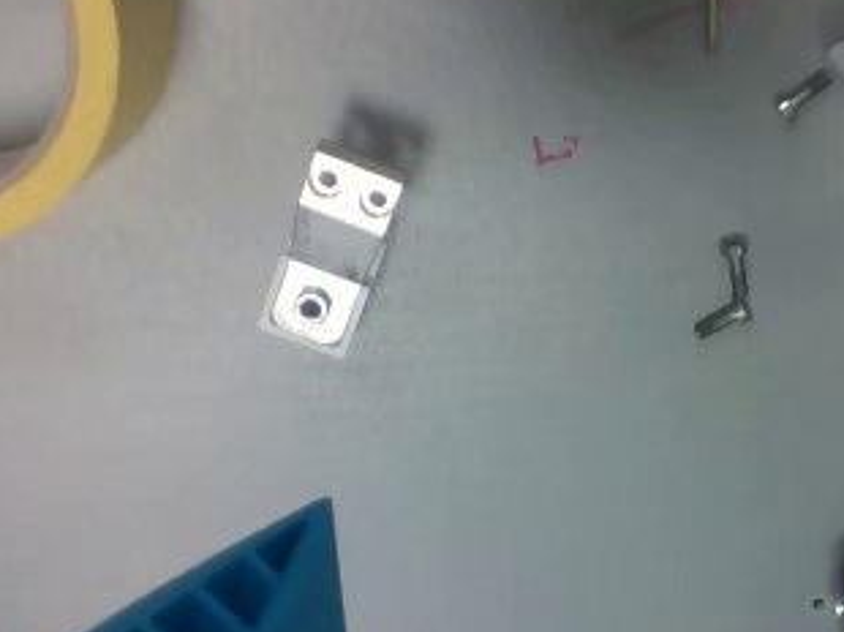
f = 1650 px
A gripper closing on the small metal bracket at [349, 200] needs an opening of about 2 centimetres.
